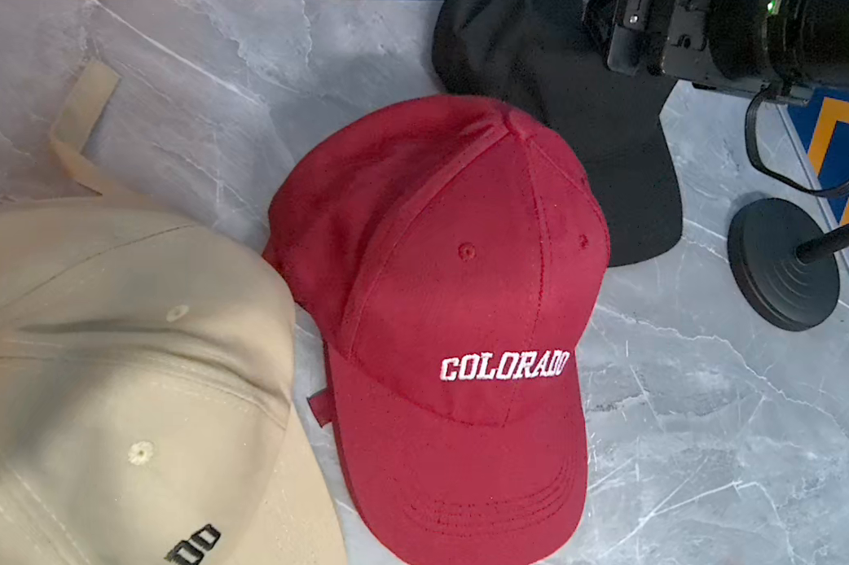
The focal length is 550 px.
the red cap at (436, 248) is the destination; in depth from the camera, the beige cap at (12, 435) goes farther
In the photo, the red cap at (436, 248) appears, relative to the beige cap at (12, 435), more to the right.
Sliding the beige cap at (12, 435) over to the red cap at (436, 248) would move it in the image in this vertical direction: up.
